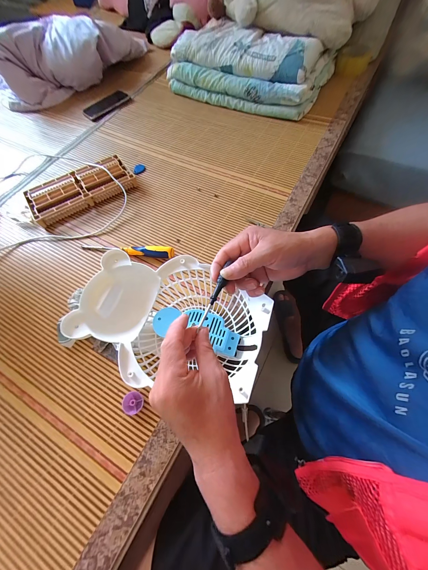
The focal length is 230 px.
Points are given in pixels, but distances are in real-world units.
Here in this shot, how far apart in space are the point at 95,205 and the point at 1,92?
2.659 ft

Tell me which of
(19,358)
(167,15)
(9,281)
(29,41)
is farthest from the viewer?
(167,15)

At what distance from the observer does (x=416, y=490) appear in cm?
17.0

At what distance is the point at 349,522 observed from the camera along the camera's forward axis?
9.97 inches

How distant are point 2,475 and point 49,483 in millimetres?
80

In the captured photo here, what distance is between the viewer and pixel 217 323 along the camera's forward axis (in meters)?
0.412

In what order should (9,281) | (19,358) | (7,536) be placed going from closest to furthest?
1. (7,536)
2. (19,358)
3. (9,281)

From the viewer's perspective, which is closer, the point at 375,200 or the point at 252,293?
the point at 252,293

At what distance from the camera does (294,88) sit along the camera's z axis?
0.667m

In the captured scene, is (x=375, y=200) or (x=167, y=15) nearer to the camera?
(x=375, y=200)

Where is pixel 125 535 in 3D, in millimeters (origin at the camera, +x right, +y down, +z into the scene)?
(-124, 353, 330)

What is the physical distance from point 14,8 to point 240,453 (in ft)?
8.885

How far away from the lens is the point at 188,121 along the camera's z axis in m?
0.767

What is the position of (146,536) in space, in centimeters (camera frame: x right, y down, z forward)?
(-10.2, 38.3, 35.6)

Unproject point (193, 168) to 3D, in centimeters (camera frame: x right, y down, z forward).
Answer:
(-5.8, -33.3, 66.9)

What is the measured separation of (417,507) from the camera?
0.544ft

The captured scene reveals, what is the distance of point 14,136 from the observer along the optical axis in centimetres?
77.9

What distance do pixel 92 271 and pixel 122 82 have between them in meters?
0.873

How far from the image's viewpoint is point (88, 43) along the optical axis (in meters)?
0.802

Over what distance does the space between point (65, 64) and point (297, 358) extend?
1.336 m

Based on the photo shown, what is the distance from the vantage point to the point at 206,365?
0.857 ft
